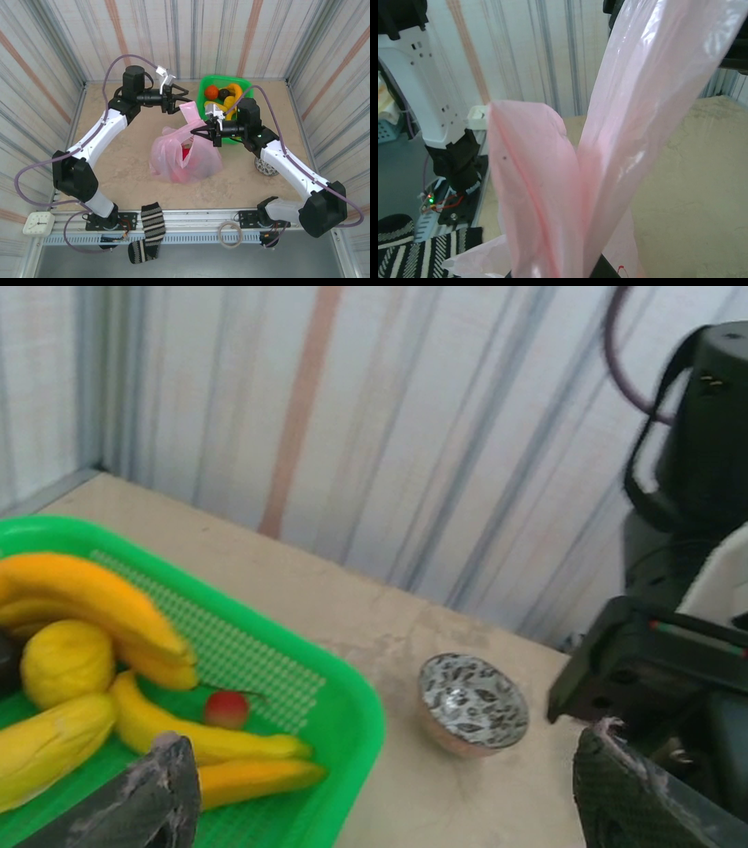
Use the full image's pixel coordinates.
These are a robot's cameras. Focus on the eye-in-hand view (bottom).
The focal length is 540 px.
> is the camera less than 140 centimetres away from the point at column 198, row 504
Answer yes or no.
yes
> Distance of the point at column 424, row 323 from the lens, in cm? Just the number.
61.4
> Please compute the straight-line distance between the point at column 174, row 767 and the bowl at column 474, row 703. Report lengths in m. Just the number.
0.526
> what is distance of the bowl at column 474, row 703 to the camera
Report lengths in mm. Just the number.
575
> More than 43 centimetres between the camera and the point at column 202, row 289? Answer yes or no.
yes
